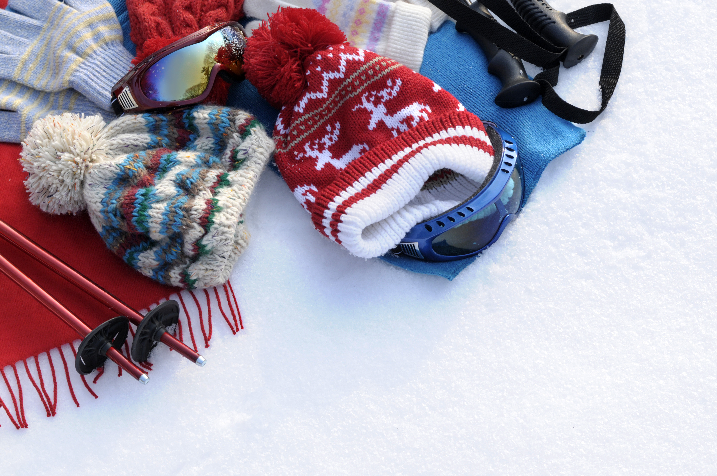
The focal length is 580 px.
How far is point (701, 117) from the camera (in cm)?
75.0
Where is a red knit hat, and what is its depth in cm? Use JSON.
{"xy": [363, 132], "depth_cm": 70.0}
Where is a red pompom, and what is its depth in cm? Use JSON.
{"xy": [287, 51], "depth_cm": 68.6}
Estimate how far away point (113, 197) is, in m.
0.651
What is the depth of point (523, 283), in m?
0.690
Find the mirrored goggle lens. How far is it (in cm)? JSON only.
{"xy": [193, 67], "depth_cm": 70.7}
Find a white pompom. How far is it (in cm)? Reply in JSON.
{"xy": [61, 160], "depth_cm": 65.1}
